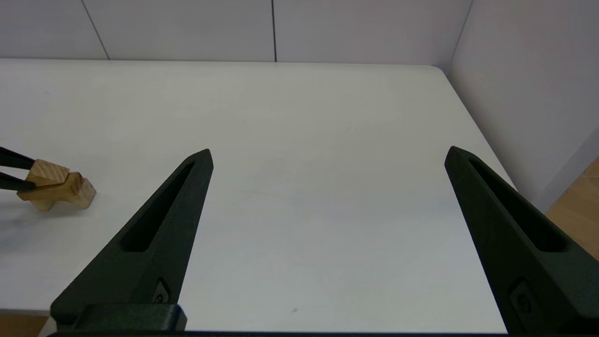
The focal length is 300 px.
Please determine how far apart point (92, 135) and the arched building blocks at pixel (70, 194) are. 15 cm.
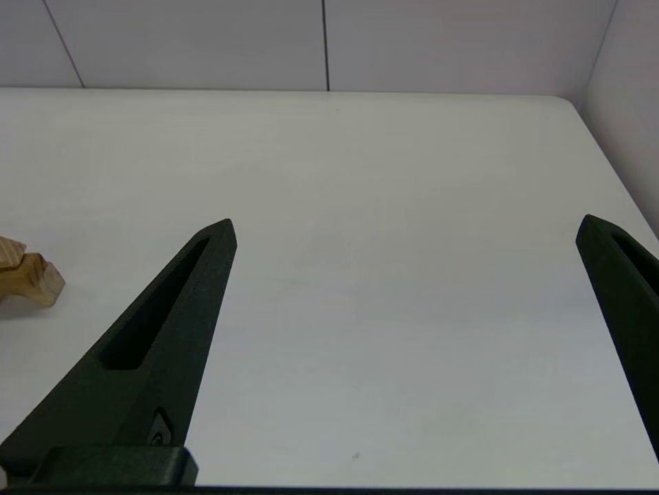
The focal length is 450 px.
Please determine how far apart the table at pixel (349, 205) and the arched block at pixel (27, 285) are. 30 cm.
